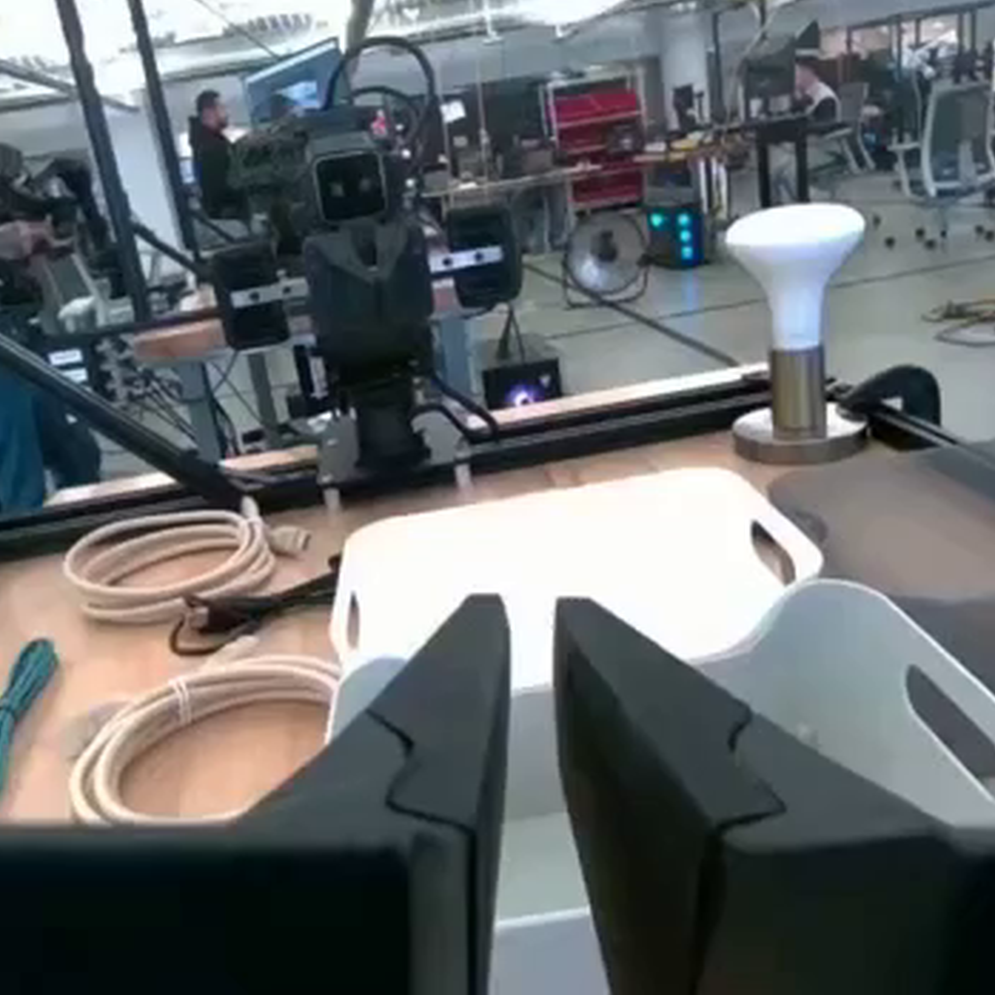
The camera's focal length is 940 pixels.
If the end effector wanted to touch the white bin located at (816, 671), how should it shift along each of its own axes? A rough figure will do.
Right: 5 in, down: 5 in, forward: 8 in
